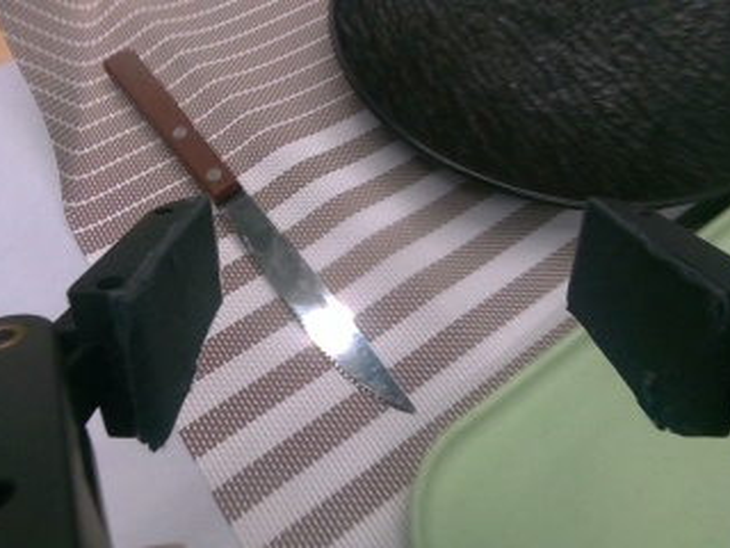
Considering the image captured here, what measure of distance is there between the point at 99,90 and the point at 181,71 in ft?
0.125

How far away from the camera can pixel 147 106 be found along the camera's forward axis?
0.213 metres

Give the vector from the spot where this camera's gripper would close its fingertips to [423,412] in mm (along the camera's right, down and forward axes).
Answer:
(15, 50, 57)

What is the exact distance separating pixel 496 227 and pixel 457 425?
83 millimetres

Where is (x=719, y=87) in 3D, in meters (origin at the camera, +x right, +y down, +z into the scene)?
(0.154, -0.081, 0.213)

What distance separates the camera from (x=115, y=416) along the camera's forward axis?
7.7cm

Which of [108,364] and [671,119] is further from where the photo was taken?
[671,119]

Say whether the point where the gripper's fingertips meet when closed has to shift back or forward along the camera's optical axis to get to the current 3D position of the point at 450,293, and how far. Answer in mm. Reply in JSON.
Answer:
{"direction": "forward", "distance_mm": 75}

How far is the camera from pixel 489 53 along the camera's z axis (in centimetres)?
22.4

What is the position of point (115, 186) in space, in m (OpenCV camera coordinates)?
(-0.103, -0.036, 0.204)

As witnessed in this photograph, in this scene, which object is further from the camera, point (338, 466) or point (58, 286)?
point (58, 286)

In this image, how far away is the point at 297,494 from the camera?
0.154 m

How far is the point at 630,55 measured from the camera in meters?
0.226

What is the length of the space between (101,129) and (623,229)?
21.4 cm

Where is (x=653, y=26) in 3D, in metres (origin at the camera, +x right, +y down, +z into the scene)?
(0.139, -0.119, 0.236)

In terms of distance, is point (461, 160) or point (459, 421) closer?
point (459, 421)

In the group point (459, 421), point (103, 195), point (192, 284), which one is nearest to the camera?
point (192, 284)

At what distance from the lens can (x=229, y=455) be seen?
0.521 ft

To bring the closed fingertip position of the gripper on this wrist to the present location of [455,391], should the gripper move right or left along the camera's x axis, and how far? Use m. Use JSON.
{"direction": "right", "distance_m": 0.026}

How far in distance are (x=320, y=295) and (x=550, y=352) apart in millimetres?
83

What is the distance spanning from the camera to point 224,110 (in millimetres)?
219

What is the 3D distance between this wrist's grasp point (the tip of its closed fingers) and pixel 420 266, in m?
0.081

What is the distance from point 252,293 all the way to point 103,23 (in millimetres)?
166

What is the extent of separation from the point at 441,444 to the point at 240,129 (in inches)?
6.00

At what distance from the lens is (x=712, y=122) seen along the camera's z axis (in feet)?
0.665

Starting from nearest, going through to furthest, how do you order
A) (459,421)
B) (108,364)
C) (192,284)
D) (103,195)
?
(108,364)
(192,284)
(459,421)
(103,195)

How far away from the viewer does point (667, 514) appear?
0.492 ft
